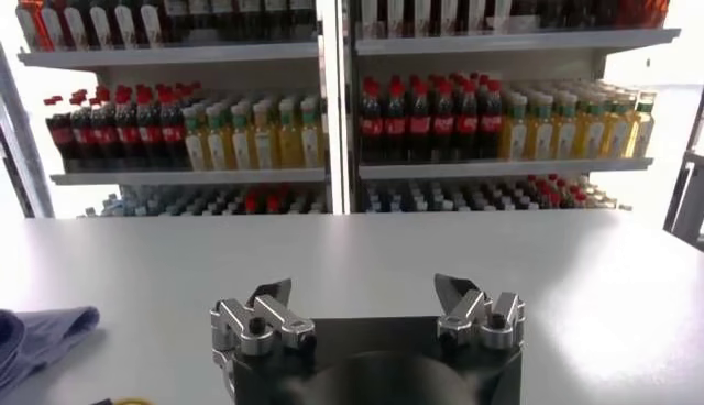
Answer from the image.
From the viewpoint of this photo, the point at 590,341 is 32.5 centimeters away.
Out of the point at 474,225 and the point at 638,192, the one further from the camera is the point at 638,192.
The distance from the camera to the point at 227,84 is 138.4 centimeters.
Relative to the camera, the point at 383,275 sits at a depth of 43.3 centimeters.
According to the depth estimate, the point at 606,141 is 107.2 centimeters from the camera.
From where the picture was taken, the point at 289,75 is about 136.6 centimeters away.
